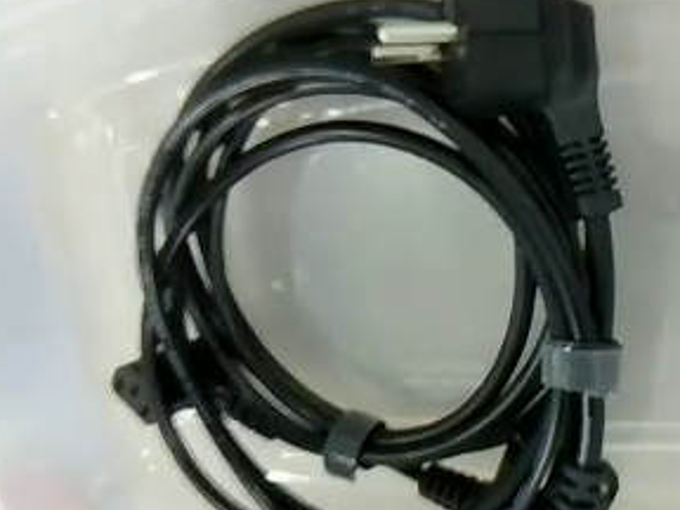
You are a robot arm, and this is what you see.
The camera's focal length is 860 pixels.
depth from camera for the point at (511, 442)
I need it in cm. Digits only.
24.7
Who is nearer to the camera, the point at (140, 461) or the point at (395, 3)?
point at (395, 3)
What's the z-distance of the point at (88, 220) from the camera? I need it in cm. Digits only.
33.1
